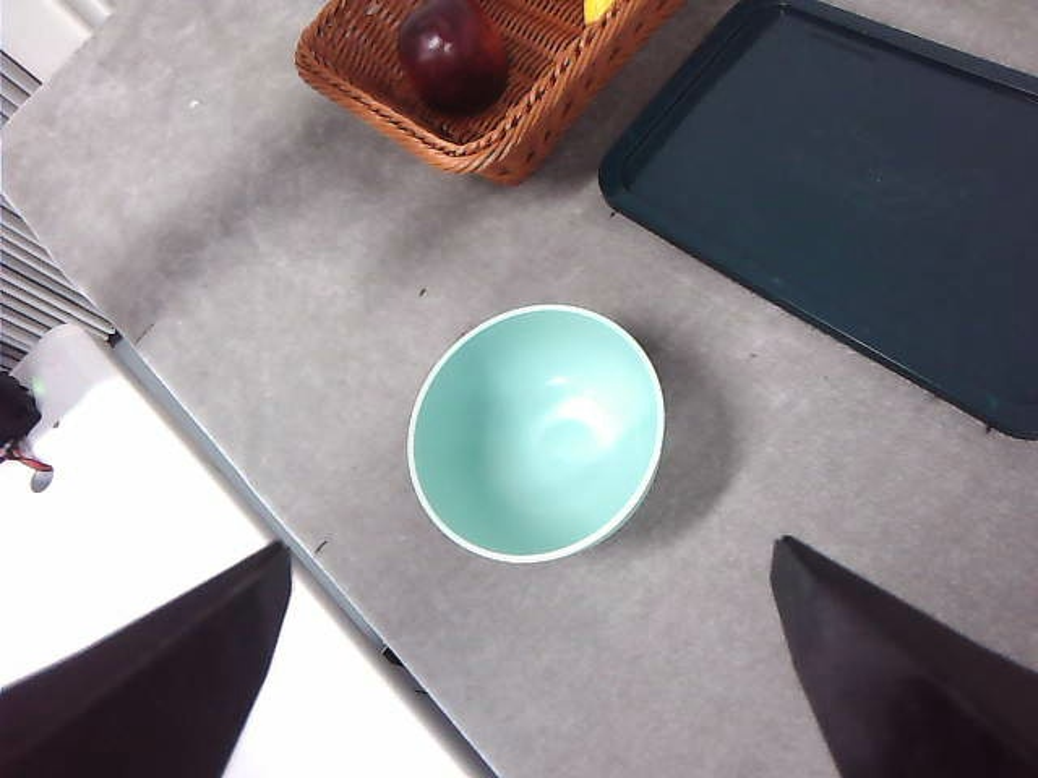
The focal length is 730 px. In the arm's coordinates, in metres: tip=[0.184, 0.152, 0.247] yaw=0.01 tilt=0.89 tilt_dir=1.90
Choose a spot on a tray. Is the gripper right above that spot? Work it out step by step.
Tray: at (844, 193)
Where the gripper would land: (717, 676)
Offset right in the picture ≈ 0.087 m
Offset up in the picture ≈ 0.225 m
Picture right, in the arm's axes = (cos(yaw), sin(yaw)) = (cos(0.01), sin(0.01)) = (1.000, 0.010)
Picture up, in the arm's axes = (-sin(yaw), cos(yaw)) = (-0.010, 1.000)
Move = offset right × picture right + offset up × picture up = 0.087 × (1.000, 0.010) + 0.225 × (-0.010, 1.000) = (0.085, 0.226) m
Target = tip + move = (0.184, 0.152) + (0.085, 0.226) = (0.269, 0.378) m
Length of the move = √(0.085² + 0.226²) = 0.241 m
Lined up (within 0.02 m)? 0.241 ≥ 0.02, so no
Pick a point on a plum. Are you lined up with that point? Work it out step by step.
Plum: at (453, 51)
Where the gripper would land: (717, 676)
Offset right in the picture ≈ -0.110 m
Offset up in the picture ≈ 0.342 m
Picture right, in the arm's axes = (cos(yaw), sin(yaw)) = (cos(0.01), sin(0.01)) = (1.000, 0.010)
Picture up, in the arm's axes = (-sin(yaw), cos(yaw)) = (-0.010, 1.000)
Move = offset right × picture right + offset up × picture up = -0.110 × (1.000, 0.010) + 0.342 × (-0.010, 1.000) = (-0.113, 0.341) m
Target = tip + move = (0.184, 0.152) + (-0.113, 0.341) = (0.071, 0.493) m
Length of the move = √((-0.113)² + 0.341²) = 0.359 m
Lined up (within 0.02 m)? 0.359 ≥ 0.02, so no
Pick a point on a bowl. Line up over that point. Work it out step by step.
Bowl: at (539, 431)
Where the gripper would land: (717, 676)
Offset right in the picture ≈ -0.077 m
Offset up in the picture ≈ 0.118 m
Picture right, in the arm's axes = (cos(yaw), sin(yaw)) = (cos(0.01), sin(0.01)) = (1.000, 0.010)
Picture up, in the arm's axes = (-sin(yaw), cos(yaw)) = (-0.010, 1.000)
Move = offset right × picture right + offset up × picture up = -0.077 × (1.000, 0.010) + 0.118 × (-0.010, 1.000) = (-0.078, 0.117) m
Target = tip + move = (0.184, 0.152) + (-0.078, 0.117) = (0.106, 0.269) m
Length of the move = √((-0.078)² + 0.117²) = 0.141 m
Lined up before moving (within 0.02 m)? 0.141 ≥ 0.02, so no
